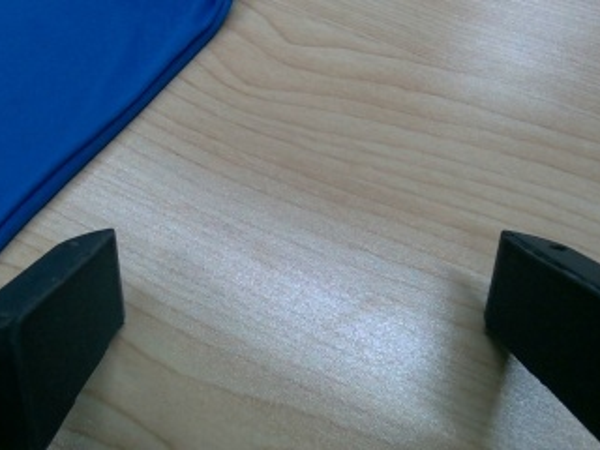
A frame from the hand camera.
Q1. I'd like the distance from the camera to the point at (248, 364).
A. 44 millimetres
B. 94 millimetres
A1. B.

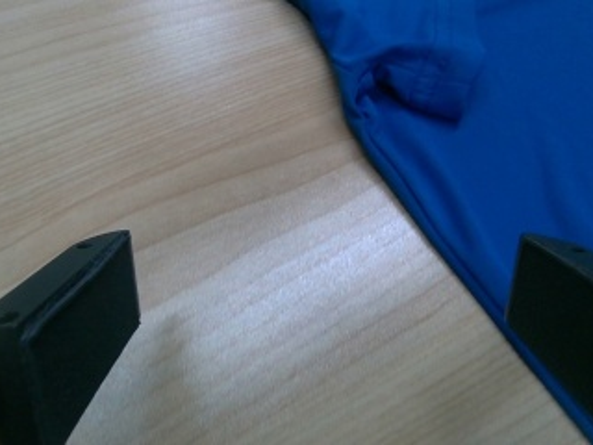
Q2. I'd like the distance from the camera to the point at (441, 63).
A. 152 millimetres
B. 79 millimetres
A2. A.

